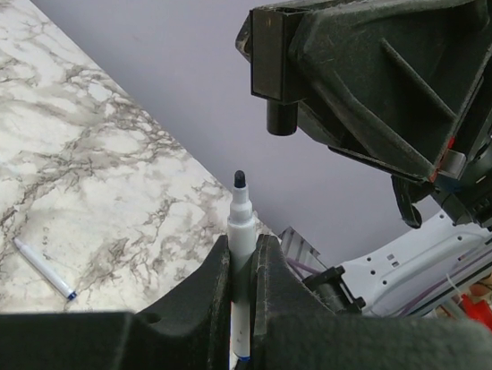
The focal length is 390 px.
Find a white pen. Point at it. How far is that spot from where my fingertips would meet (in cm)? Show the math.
Where the fingertips would meet: at (246, 244), depth ≈ 14.9 cm
White pen: at (34, 258), depth ≈ 38.3 cm
Ahead = object depth − fingertip depth = 38.3 − 14.9 = 23.4 cm
Right of the fingertips ≈ -22.3 cm
Down from the fingertips ≈ 4.4 cm
Straight-line distance = √(ahead² + right² + down²) = √(23.4² + (-22.3)² + 4.4²) = 32.6 cm
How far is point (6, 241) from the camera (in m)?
0.380
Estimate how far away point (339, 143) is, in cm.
15.6
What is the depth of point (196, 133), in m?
0.791
